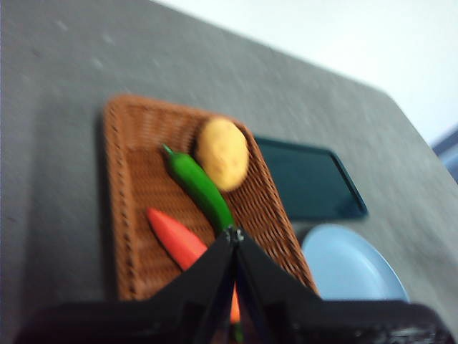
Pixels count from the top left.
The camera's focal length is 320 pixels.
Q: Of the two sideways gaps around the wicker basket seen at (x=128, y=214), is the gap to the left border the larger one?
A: no
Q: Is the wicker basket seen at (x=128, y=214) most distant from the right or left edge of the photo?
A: right
